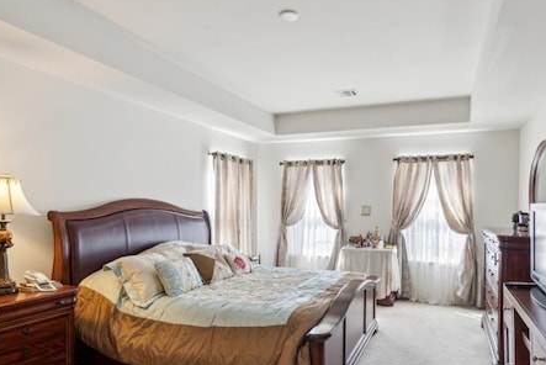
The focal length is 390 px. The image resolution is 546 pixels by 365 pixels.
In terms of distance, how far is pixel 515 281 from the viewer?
3027mm

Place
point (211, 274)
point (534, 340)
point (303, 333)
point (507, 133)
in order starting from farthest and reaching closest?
1. point (507, 133)
2. point (211, 274)
3. point (303, 333)
4. point (534, 340)

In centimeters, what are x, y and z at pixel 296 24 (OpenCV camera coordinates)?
(18, -119, 299)

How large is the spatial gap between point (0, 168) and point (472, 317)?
512cm

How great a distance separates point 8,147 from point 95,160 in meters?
0.76

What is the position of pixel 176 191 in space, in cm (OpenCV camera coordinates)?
(-114, 12, 477)

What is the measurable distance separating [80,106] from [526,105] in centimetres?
436

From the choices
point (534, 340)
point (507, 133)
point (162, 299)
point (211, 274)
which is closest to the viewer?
point (534, 340)

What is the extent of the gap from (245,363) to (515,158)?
15.0ft

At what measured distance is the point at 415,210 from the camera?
5.57 m

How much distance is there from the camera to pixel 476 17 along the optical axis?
2.78 meters

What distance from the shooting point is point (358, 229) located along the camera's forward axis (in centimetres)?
598

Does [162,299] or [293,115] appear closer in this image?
[162,299]

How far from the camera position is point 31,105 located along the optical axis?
3.26 m

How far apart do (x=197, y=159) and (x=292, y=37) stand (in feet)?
7.82

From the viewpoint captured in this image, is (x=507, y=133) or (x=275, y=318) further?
(x=507, y=133)

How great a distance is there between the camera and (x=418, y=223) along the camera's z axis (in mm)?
5628

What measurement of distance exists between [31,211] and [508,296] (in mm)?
3319

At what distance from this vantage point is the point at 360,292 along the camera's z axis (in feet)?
11.6

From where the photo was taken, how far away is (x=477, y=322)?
14.7 ft

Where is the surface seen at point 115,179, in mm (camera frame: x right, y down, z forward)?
(-1535, -23, 3958)

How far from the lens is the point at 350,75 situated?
4.13 metres

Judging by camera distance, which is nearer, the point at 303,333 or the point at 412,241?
the point at 303,333
